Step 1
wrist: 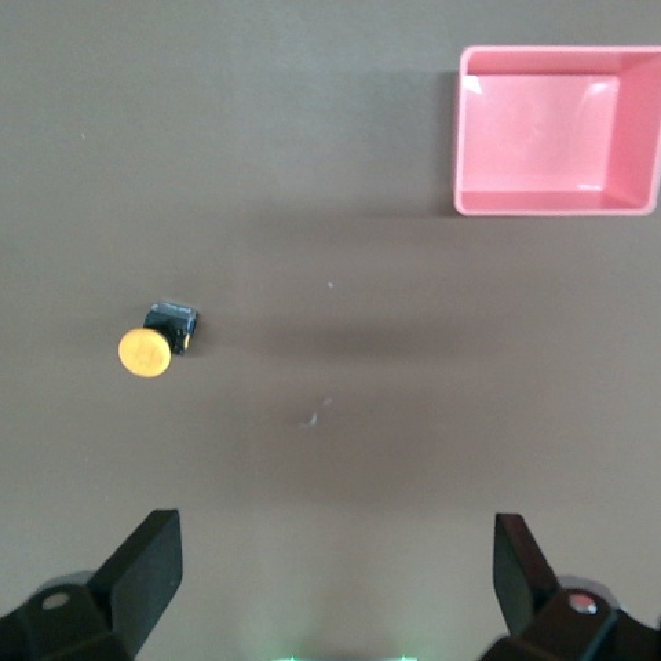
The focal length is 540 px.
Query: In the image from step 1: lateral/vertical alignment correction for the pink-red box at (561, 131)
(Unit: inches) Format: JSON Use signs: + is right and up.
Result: {"right_in": 6.4, "up_in": 7.5}
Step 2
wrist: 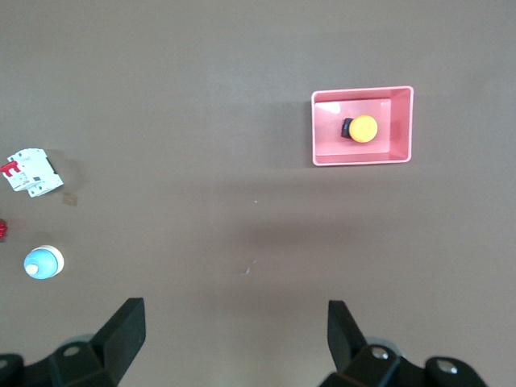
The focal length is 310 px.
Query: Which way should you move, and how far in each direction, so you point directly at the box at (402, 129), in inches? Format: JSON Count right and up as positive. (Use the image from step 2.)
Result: {"right_in": 9.2, "up_in": 4.8}
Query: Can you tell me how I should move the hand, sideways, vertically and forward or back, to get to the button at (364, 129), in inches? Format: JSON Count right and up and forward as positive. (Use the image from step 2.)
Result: {"right_in": 6.4, "up_in": 4.7, "forward_in": 11.7}
